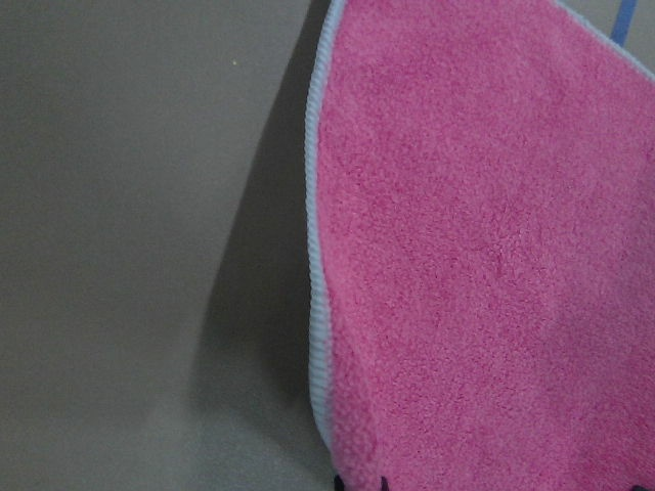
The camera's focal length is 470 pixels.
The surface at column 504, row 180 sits 7.9in from the camera.
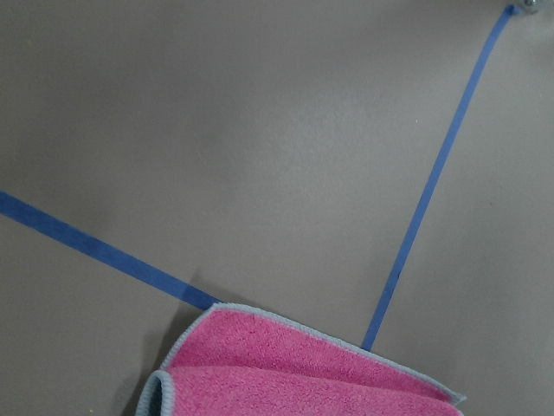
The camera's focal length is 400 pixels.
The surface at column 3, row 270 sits 7.9in from the camera.
